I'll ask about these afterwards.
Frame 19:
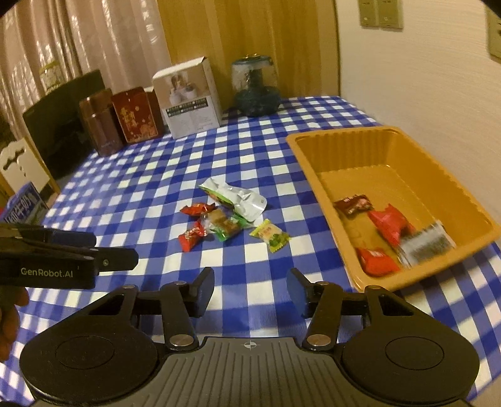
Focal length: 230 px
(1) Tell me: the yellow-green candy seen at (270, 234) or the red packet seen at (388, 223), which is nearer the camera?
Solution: red packet
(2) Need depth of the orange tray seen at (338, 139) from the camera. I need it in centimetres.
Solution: 34.0
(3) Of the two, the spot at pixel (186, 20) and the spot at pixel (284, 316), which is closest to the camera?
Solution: spot at pixel (284, 316)
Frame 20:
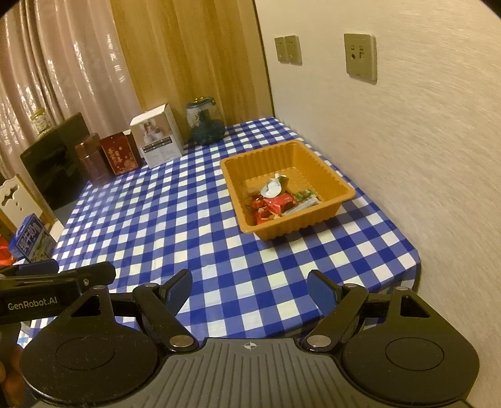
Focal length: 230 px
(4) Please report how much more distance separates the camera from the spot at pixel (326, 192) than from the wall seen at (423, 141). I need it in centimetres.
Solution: 20.3
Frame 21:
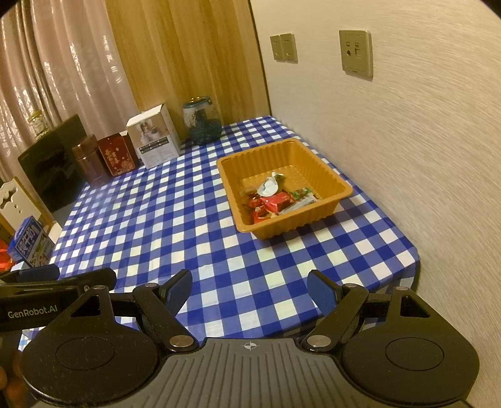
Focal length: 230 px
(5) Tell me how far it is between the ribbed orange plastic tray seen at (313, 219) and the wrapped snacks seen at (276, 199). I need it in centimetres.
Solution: 8.5
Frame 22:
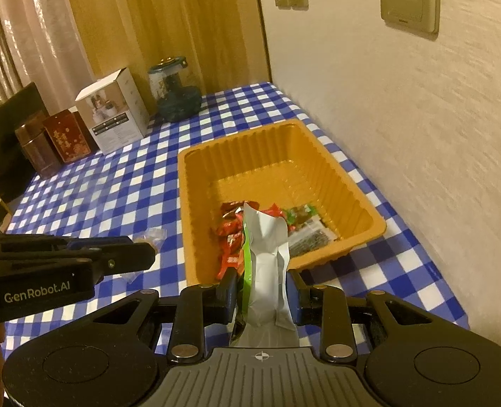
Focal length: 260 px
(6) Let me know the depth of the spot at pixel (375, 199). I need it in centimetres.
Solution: 35.4
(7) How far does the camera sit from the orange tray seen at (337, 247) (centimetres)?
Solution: 24.2
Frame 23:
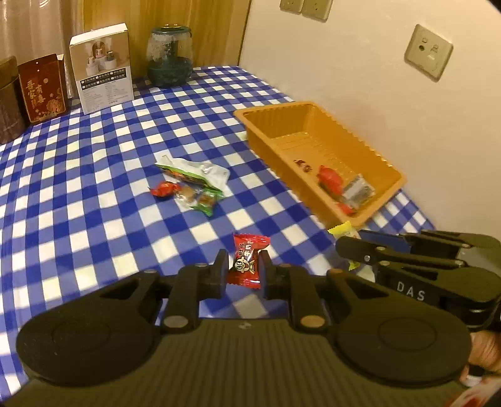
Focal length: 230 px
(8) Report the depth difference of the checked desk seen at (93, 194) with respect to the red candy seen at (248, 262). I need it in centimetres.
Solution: 15.4
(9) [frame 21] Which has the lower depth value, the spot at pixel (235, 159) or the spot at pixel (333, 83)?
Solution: spot at pixel (333, 83)
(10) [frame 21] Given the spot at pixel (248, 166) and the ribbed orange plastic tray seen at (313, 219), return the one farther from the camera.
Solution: spot at pixel (248, 166)
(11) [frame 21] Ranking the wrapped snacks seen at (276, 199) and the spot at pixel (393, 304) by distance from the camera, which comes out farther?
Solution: wrapped snacks seen at (276, 199)
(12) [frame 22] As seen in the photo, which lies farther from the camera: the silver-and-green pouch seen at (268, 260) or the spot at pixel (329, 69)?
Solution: spot at pixel (329, 69)
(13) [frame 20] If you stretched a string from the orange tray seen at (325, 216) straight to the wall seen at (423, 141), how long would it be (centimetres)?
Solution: 22.4
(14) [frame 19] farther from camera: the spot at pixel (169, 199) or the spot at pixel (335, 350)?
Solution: spot at pixel (169, 199)
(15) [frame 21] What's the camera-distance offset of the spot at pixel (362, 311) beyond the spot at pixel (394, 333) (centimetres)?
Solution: 2.4
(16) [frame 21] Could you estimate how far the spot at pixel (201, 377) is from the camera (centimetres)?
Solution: 4.3
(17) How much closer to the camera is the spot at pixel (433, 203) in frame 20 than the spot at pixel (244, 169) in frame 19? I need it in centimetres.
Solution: 13.6
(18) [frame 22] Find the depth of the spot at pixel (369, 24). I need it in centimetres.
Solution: 24.6
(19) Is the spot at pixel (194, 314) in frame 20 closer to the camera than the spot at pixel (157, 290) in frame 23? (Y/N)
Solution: N.
